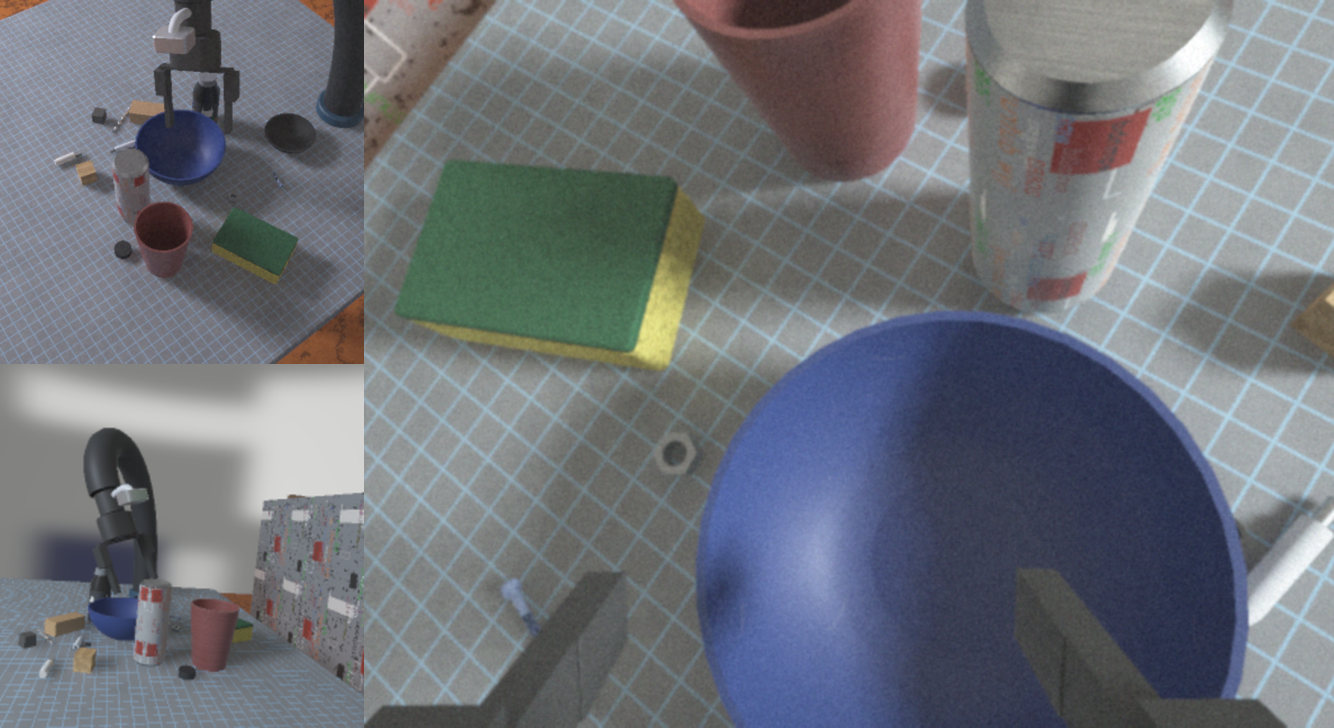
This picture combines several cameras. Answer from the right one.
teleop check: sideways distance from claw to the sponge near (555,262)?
Left: 10.5 centimetres.
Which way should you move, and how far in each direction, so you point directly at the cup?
Right: 0.1 centimetres, then up: 13.7 centimetres.
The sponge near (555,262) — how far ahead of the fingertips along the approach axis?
12.5 centimetres.
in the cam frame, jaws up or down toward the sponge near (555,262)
Up.
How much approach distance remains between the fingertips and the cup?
7.0 centimetres.
